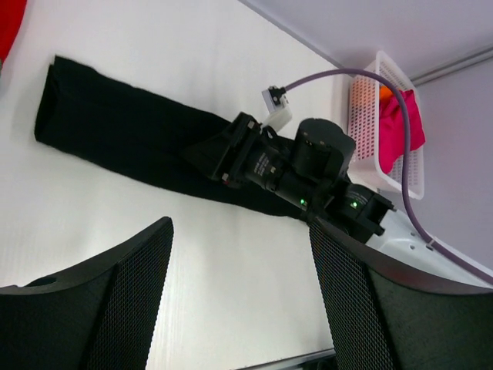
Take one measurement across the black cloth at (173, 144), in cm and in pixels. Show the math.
Actual size ≈ 13.9 cm
Opposite edges: (158, 186), (188, 106)
Size in the image = sqrt((188 - 158)^2 + (186 - 106)^2) = 85 px
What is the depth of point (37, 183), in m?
0.36
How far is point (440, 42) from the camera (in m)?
0.75
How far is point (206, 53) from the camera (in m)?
0.55
